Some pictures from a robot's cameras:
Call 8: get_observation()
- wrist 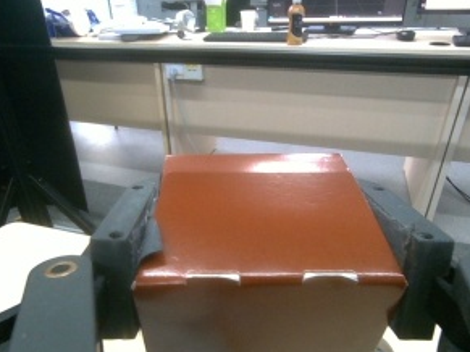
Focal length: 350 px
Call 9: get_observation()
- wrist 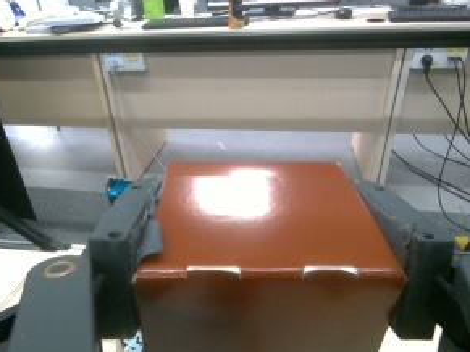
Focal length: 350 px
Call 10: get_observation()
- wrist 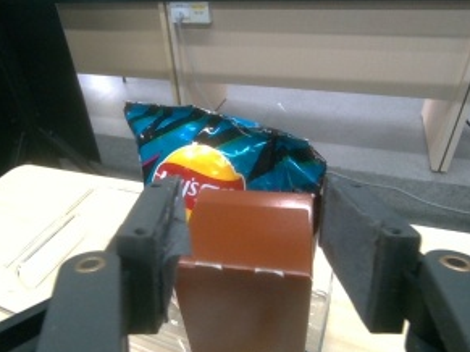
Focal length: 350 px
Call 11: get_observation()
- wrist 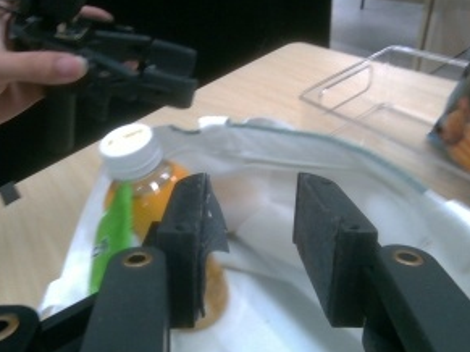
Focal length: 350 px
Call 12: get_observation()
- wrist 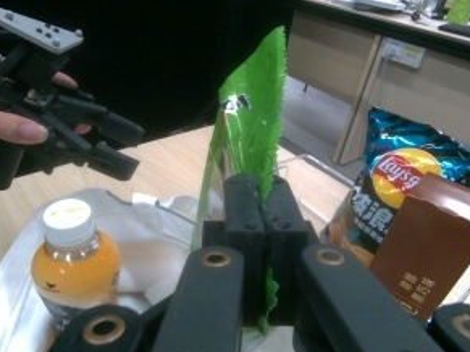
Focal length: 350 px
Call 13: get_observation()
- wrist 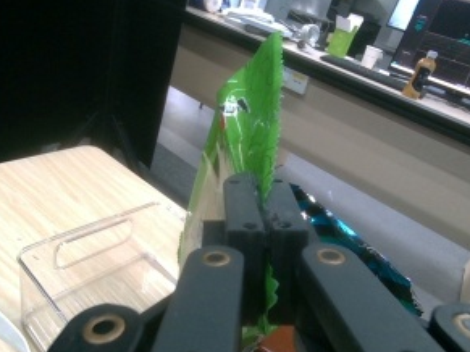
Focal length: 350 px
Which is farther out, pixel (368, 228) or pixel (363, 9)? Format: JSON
{"estimate": "pixel (363, 9)"}

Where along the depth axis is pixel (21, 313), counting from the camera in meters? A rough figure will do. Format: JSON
{"estimate_m": 0.3}

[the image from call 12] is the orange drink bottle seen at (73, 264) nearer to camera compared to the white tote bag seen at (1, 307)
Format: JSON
{"estimate": true}

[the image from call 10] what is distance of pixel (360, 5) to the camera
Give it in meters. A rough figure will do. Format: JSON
{"estimate_m": 1.2}

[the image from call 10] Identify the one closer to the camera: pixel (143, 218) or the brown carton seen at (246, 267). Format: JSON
{"estimate": "pixel (143, 218)"}

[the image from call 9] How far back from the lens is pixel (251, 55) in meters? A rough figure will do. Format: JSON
{"estimate_m": 1.3}

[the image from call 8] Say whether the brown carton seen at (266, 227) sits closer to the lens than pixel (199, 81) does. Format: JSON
{"estimate": true}

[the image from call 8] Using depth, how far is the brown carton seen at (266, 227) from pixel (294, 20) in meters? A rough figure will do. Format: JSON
{"estimate_m": 1.4}

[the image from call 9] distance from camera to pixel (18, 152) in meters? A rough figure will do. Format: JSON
{"estimate_m": 2.1}

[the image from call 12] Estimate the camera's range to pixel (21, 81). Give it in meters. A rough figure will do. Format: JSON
{"estimate_m": 0.3}

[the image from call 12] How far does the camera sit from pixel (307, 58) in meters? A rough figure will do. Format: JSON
{"estimate_m": 1.8}

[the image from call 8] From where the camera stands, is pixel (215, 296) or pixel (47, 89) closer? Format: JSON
{"estimate": "pixel (215, 296)"}

